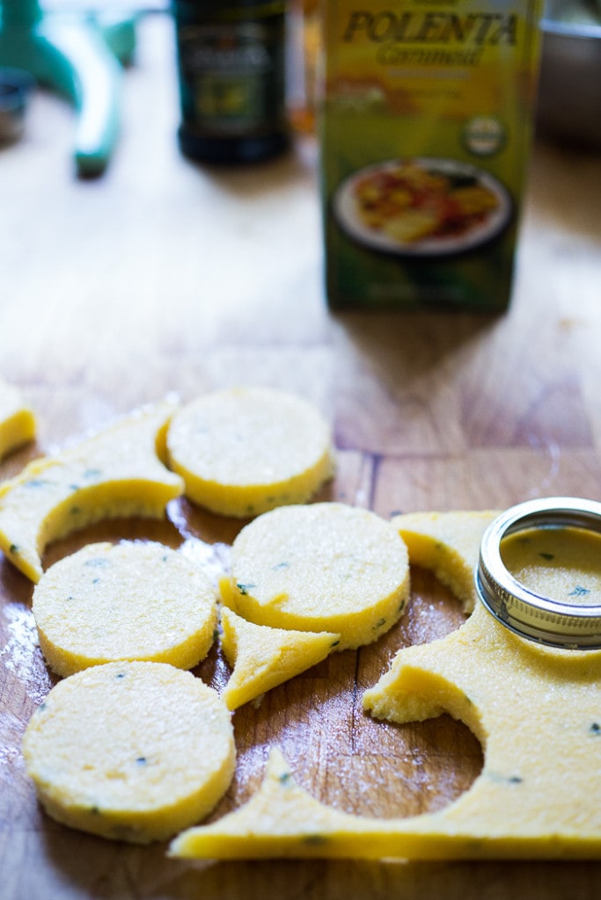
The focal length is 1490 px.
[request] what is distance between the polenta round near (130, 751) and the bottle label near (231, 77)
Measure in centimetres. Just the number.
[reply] 47.2
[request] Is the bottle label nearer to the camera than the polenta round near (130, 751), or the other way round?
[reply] polenta round
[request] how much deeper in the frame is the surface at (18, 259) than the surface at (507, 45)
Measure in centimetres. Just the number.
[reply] 13.5
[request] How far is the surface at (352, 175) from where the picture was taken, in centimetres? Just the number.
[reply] 72.5
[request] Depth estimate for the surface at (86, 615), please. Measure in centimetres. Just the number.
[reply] 55.8
